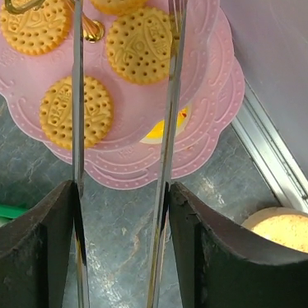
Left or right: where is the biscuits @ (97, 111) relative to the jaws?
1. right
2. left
2
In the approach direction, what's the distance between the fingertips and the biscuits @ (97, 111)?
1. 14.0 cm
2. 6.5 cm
2
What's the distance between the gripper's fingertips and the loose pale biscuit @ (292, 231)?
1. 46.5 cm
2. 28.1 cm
2
